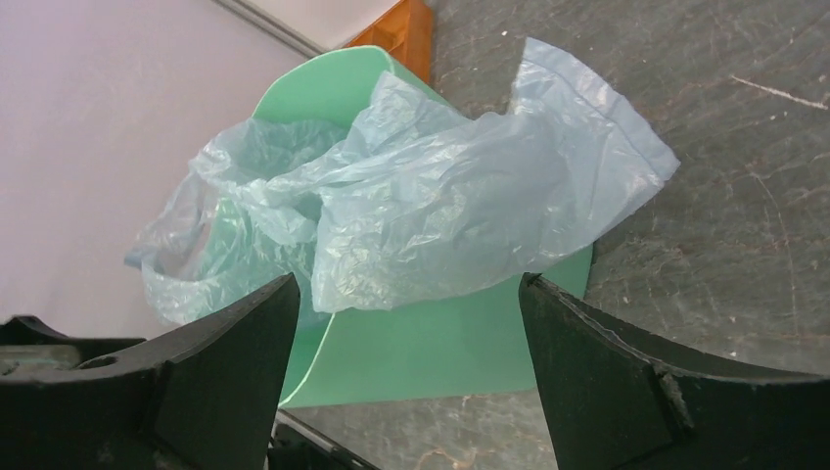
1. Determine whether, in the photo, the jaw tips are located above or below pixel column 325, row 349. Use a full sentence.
In the photo, the jaw tips are above pixel column 325, row 349.
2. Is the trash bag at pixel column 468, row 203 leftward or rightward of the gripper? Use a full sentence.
From the hand's current position, the trash bag at pixel column 468, row 203 is to the right.
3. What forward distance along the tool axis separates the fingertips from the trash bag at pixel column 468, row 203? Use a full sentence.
Along where the gripper points, the separation between its tips and the trash bag at pixel column 468, row 203 is 3.3 cm.
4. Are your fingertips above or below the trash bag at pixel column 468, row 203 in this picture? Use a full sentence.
The fingertips appear below the trash bag at pixel column 468, row 203 in the picture.
